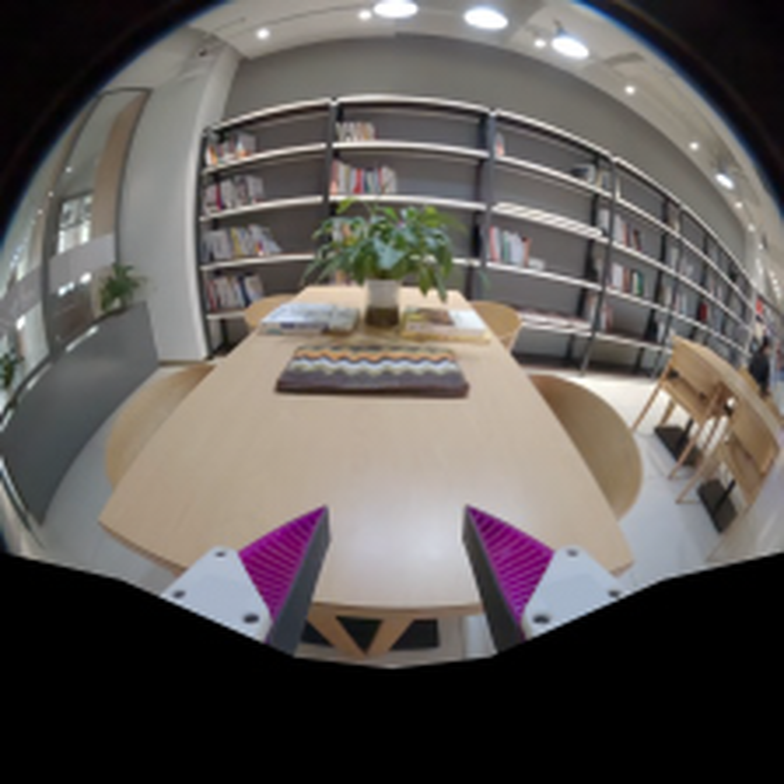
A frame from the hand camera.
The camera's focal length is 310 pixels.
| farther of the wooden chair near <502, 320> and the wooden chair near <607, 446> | The wooden chair near <502, 320> |
